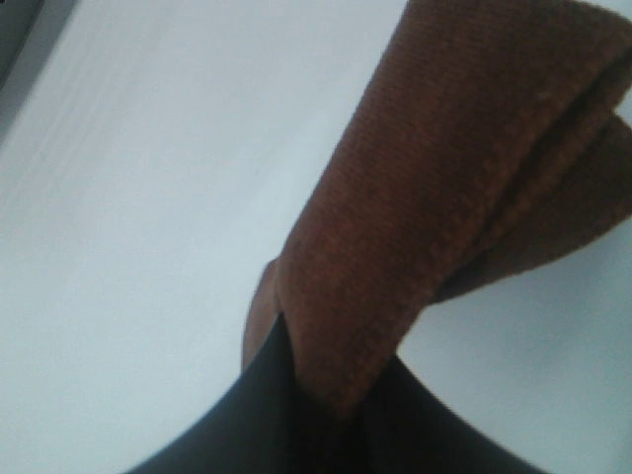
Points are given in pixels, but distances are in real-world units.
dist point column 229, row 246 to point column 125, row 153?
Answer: ~11.8 cm
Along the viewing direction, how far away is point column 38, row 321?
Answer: It's about 39.1 cm away.
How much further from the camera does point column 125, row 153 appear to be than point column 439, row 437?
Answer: Around 32.1 cm deeper.
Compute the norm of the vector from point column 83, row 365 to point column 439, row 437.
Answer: roughly 36.9 cm
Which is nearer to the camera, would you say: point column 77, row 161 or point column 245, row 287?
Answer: Going with point column 245, row 287.
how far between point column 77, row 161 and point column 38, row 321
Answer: Roughly 13.0 cm.
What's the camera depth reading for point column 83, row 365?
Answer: Somewhere near 37.4 cm.
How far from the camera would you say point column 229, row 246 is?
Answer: Close to 35.2 cm.
